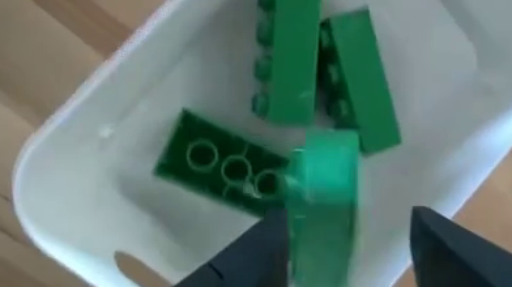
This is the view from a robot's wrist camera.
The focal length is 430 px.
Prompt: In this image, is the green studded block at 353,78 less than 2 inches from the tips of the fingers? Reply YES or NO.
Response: NO

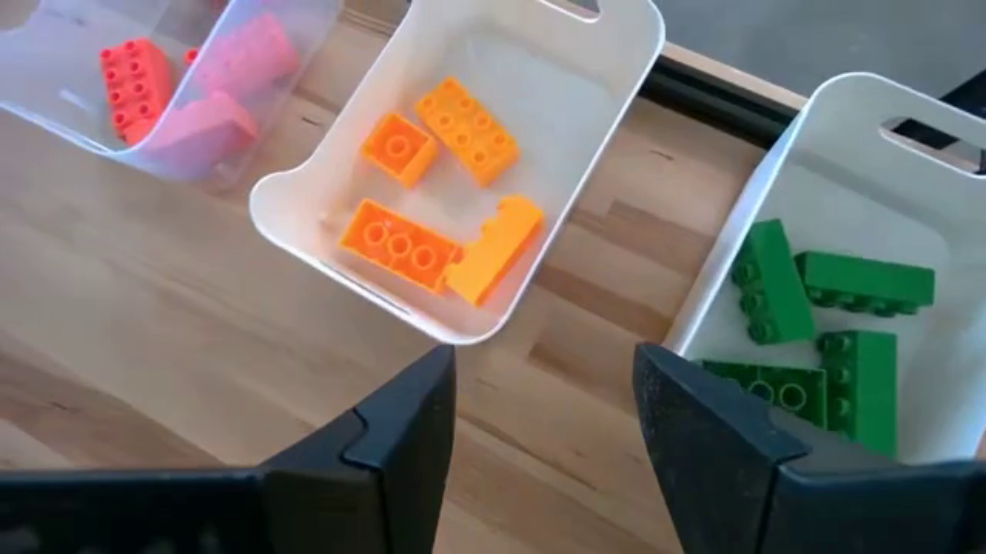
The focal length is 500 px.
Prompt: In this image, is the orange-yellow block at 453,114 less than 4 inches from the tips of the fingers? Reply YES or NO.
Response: NO

